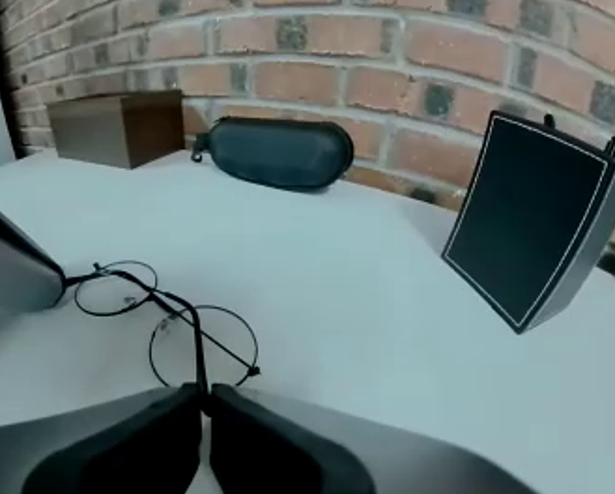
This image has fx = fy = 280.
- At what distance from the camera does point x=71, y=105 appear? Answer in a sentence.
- It's roughly 28.4 centimeters from the lens.
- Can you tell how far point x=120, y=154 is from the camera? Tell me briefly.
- Close to 30.8 centimeters.
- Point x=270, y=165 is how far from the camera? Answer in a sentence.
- I'd estimate 29.0 centimeters.
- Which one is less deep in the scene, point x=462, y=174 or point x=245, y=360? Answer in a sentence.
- That's point x=245, y=360.
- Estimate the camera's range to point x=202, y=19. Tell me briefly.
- About 30.8 centimeters.
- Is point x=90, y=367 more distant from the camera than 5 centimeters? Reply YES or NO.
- YES
